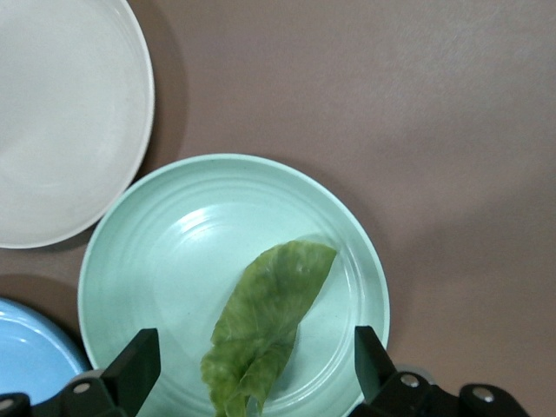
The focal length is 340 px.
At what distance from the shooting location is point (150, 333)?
142 mm

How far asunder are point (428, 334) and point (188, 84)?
232mm

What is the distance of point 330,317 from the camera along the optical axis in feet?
0.718

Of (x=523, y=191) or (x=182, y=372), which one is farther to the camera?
(x=182, y=372)

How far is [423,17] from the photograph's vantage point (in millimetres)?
207

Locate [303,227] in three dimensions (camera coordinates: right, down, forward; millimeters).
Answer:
(14, 11, 209)

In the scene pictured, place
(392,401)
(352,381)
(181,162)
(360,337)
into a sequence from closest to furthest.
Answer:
(392,401) < (360,337) < (181,162) < (352,381)

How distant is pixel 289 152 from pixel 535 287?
0.182 m

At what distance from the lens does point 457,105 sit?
210 millimetres

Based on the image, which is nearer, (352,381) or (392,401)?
(392,401)

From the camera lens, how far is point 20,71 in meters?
0.224

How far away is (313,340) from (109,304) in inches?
5.35

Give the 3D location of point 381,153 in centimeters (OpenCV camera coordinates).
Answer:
(6.6, -3.7, 21.7)

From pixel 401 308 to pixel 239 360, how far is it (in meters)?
0.111

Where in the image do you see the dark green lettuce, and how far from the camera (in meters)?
(265,325), 0.205 meters

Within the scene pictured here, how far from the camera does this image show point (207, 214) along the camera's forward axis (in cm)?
22.0

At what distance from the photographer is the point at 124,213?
0.205 meters

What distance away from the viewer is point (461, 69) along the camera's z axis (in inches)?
8.17
